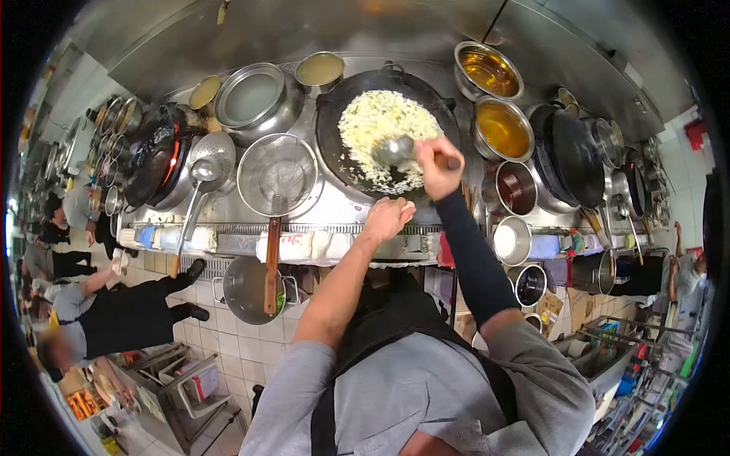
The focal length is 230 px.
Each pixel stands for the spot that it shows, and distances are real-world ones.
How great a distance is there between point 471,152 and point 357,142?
47.3 cm

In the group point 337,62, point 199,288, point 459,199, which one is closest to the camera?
point 459,199

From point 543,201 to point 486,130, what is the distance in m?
0.436

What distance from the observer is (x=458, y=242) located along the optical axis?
41.8 centimetres

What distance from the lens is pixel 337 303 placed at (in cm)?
40.9

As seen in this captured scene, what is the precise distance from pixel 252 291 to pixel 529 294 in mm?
1185

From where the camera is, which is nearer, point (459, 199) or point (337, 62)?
point (459, 199)

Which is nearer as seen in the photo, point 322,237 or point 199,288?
point 322,237

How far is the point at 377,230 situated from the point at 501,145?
2.057 feet

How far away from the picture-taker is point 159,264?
148.2 centimetres

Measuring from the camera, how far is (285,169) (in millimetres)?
850

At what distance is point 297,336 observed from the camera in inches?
14.25

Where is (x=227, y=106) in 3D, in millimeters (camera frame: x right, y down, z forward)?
(-565, -498, 745)

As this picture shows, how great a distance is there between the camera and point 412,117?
733mm

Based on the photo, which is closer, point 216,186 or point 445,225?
point 445,225

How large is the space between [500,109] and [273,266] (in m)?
0.959

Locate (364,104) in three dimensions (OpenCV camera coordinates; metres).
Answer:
(0.000, -0.422, 0.719)

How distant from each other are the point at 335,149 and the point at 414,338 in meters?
0.591

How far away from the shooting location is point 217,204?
0.842 m

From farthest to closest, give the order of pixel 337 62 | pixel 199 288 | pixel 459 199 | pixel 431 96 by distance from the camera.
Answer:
1. pixel 199 288
2. pixel 337 62
3. pixel 431 96
4. pixel 459 199

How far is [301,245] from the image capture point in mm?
713

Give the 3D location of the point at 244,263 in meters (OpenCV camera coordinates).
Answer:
(-0.589, 0.176, 1.029)

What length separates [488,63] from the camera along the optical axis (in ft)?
2.290
